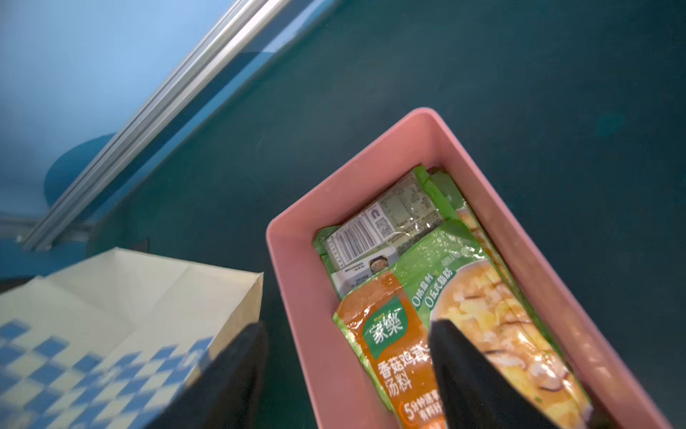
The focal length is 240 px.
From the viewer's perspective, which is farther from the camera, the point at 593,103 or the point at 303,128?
the point at 303,128

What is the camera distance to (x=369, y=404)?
0.604 feet

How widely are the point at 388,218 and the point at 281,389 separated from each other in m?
0.210

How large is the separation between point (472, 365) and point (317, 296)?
153mm

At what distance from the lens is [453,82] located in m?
0.242

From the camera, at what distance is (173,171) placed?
0.467 meters

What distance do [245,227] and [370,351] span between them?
23.2 cm

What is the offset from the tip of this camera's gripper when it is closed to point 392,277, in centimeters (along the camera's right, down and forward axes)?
(3.6, 0.1, 10.1)

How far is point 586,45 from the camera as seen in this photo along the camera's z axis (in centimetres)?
19.6

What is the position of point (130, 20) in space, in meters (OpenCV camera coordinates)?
(-0.269, -0.222, 0.304)

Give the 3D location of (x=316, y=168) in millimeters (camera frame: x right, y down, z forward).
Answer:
(-33, -47, 303)

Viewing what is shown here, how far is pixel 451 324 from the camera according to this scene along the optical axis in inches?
3.63

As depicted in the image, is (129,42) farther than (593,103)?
Yes

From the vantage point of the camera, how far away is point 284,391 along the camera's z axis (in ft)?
0.848

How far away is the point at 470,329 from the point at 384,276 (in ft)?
0.221

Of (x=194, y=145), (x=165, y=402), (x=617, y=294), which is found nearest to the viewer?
(x=165, y=402)

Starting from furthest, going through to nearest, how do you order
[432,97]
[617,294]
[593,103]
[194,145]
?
[194,145] → [432,97] → [593,103] → [617,294]

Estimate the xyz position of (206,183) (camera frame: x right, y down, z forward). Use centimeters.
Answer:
(-23.0, -3.9, 40.6)

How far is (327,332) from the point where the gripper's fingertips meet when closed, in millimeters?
113

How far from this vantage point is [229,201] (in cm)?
36.7

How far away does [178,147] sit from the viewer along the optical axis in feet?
1.536

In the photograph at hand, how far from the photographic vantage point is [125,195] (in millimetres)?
536

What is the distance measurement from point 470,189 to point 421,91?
0.135 meters

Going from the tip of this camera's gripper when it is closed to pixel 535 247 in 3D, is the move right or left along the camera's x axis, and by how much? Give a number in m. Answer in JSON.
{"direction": "right", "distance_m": 0.094}

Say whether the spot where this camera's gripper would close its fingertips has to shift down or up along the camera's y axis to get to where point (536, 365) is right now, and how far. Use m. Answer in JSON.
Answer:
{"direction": "down", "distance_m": 0.041}

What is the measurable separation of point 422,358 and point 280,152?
11.06 inches

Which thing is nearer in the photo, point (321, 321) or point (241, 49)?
point (321, 321)
